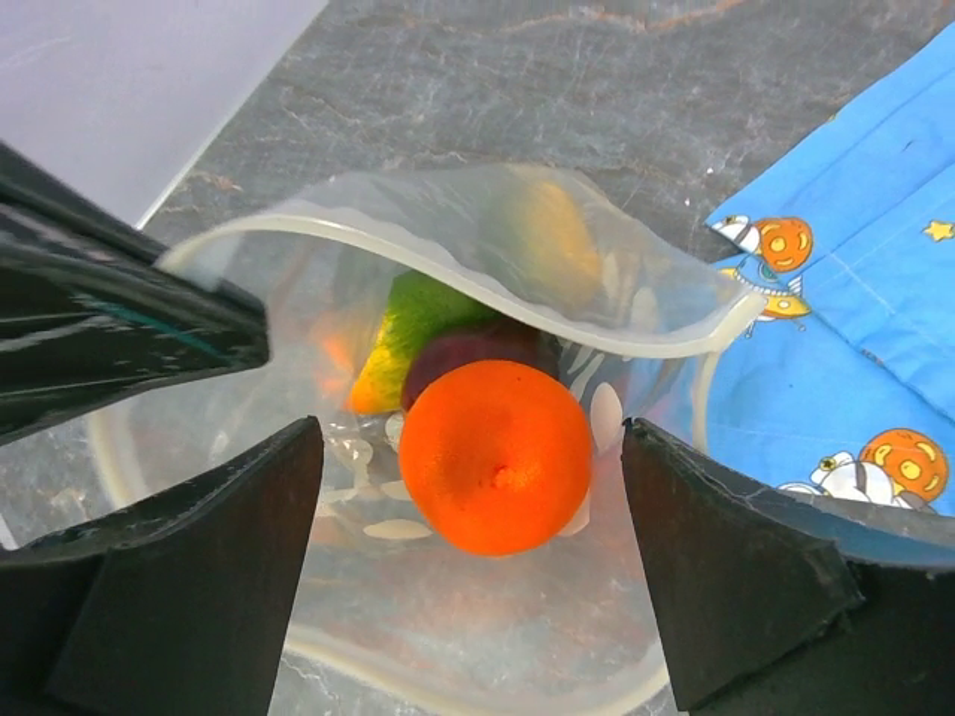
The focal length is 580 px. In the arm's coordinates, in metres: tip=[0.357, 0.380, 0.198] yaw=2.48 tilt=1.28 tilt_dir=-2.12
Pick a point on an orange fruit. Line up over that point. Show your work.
Orange fruit: at (496, 436)
Where the gripper would land: (535, 472)
Gap right in the image ≈ -0.013 m
Gap up in the image ≈ 0.014 m
Image right, in the arm's axes = (cos(yaw), sin(yaw)) = (cos(2.48), sin(2.48)) = (-0.789, 0.614)
Image up, in the arm's axes = (-sin(yaw), cos(yaw)) = (-0.614, -0.789)
Move = gap right × image right + gap up × image up = -0.013 × (-0.789, 0.614) + 0.014 × (-0.614, -0.789) = (0.002, -0.019) m
Target = tip + move = (0.357, 0.380) + (0.002, -0.019) = (0.359, 0.361) m
Length of the move = √(0.002² + (-0.019)²) = 0.019 m
Already lined up (within 0.02 m)? 0.019 < 0.02, so yes
